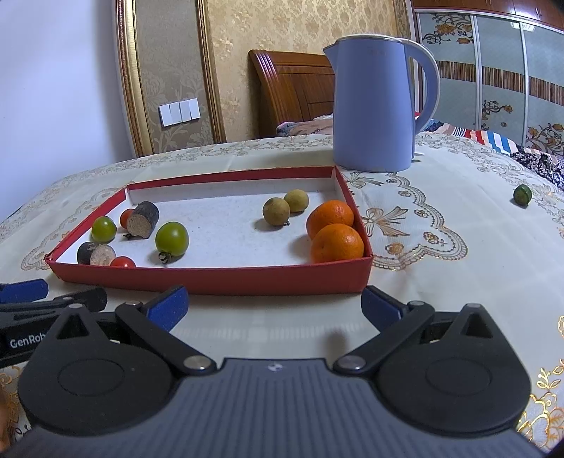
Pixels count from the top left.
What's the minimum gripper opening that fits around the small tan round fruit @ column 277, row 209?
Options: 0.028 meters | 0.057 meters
0.028 meters

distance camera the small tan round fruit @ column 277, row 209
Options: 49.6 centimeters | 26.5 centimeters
26.5 centimeters

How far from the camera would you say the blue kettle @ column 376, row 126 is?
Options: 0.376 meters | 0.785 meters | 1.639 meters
0.376 meters

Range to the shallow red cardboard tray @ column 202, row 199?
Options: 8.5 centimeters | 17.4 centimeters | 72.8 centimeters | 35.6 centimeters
35.6 centimeters

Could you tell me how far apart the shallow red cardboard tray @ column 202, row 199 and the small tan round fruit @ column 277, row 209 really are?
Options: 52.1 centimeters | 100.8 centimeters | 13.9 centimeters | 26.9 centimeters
13.9 centimeters

